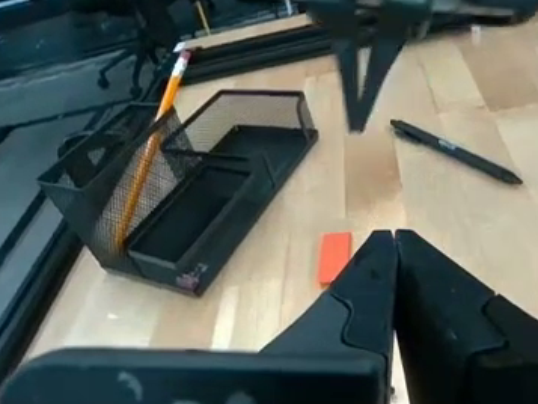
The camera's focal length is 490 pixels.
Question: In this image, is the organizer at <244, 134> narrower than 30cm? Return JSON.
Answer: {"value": true}

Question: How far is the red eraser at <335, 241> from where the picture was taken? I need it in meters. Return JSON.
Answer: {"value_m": 0.368}

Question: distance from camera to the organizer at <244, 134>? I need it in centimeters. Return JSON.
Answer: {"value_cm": 51.0}

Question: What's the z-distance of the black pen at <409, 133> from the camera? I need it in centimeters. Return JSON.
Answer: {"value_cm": 45.1}

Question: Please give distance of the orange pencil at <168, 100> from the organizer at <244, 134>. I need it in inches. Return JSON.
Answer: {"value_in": 5.2}

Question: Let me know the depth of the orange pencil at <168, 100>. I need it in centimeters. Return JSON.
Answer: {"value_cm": 38.6}

